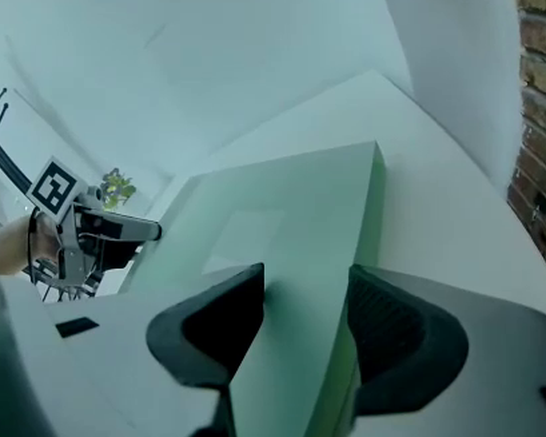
**Looking at this photo, what's the depth of point [295, 243]?**
4.8 inches, roughly.

**Which of point [208, 163] and point [369, 126] is at the front, depth-wise?**
I'd say point [369, 126].

**Quick sanity check: point [194, 71] more than 20 inches out from the camera?**
nope

**Now find how far point [401, 51] is from point [343, 96].**
Somewhere around 4.9 inches.

**Guess how far point [343, 96] is from the lens.**
It's roughly 11.2 inches from the lens.

**What's the range from the camera to point [335, 305]?**
The camera is 4.0 inches from point [335, 305].

